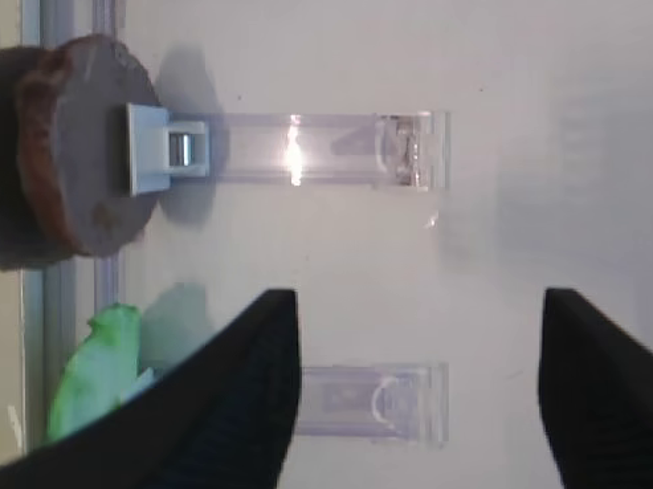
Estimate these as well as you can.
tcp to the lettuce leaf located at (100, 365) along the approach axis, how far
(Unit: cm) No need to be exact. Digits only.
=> 12
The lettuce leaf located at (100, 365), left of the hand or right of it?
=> left
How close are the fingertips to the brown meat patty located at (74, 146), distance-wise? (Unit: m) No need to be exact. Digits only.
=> 0.19
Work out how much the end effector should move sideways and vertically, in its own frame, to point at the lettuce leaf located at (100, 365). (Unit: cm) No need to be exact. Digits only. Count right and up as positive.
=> [-13, -9]
